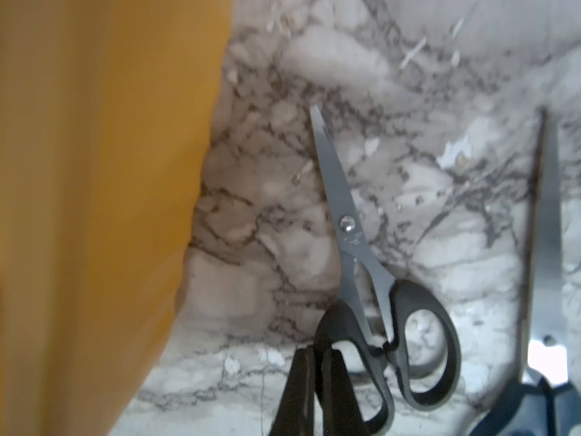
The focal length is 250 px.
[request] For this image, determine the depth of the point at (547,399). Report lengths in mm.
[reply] The point at (547,399) sits about 89 millimeters away.
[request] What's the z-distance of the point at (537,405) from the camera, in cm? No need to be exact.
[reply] Roughly 9 centimeters from the viewpoint.
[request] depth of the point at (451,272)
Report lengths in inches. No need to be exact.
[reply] I'd estimate 4 inches.
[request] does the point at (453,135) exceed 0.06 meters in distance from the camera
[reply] yes
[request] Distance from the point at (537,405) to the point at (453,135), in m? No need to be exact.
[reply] approx 0.11 meters
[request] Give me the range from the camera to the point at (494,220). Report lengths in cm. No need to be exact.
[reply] Estimated at 8 centimeters.
